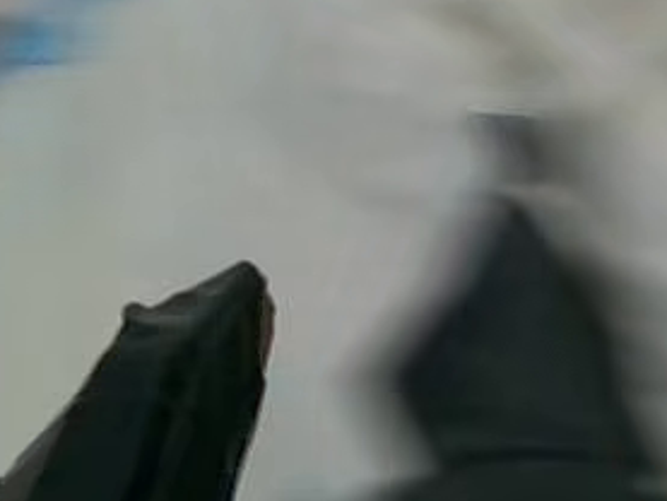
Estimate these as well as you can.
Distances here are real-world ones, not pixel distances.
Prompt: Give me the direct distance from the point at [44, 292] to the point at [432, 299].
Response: That's roughly 0.087m.

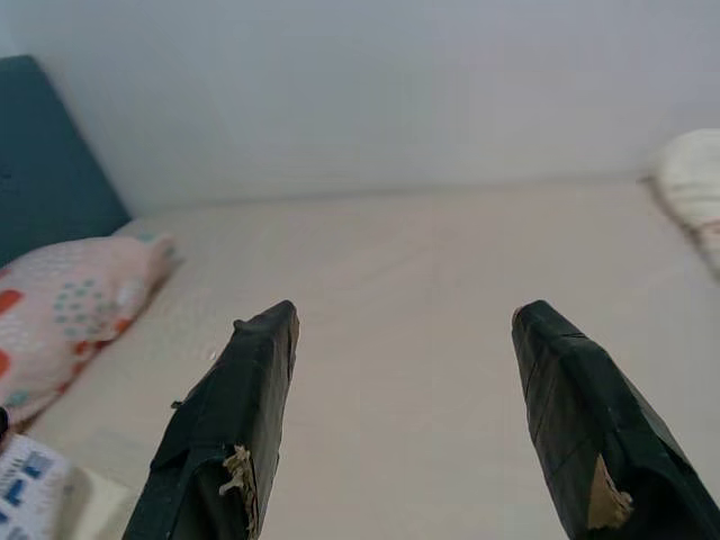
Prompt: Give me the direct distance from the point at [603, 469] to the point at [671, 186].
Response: That's roughly 0.788m.

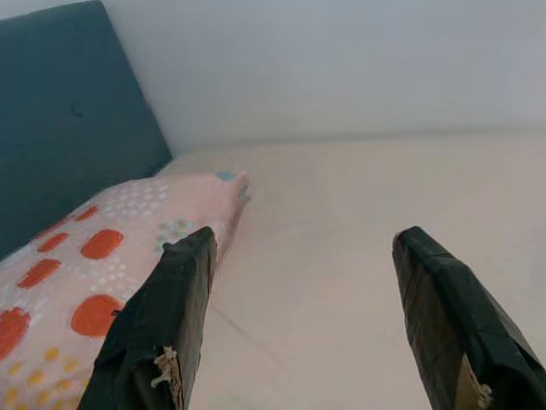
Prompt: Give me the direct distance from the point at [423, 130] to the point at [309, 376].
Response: That's roughly 0.599m.

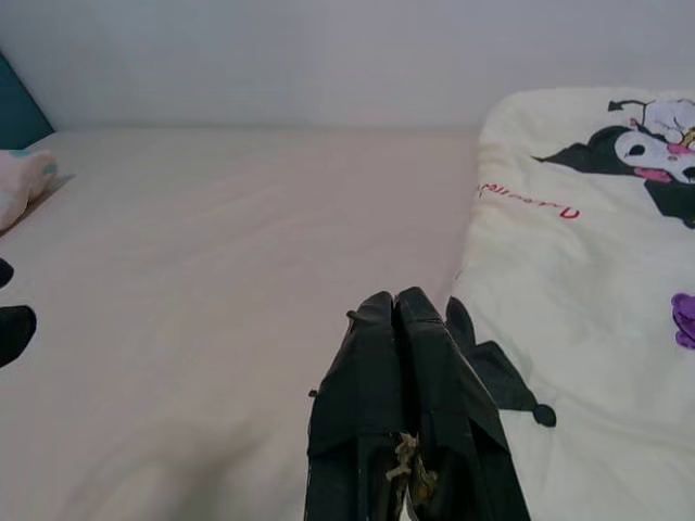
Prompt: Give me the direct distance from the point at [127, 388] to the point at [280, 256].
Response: That's roughly 0.256m.

